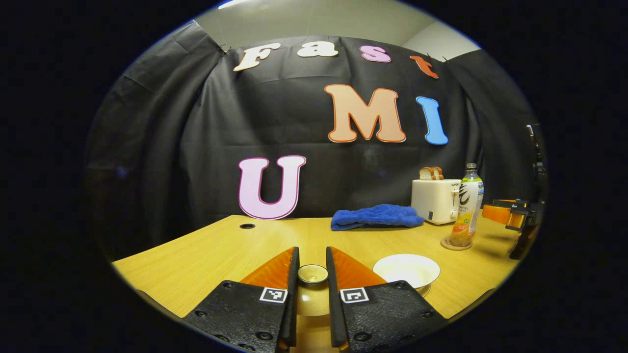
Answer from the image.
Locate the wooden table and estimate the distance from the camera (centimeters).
(206, 255), 23.1 centimeters

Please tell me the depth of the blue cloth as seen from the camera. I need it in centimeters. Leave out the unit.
42.7

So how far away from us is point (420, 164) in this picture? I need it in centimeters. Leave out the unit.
59.9

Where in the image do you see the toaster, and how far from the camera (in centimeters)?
(435, 200), 37.4 centimeters

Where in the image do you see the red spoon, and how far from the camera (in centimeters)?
not visible

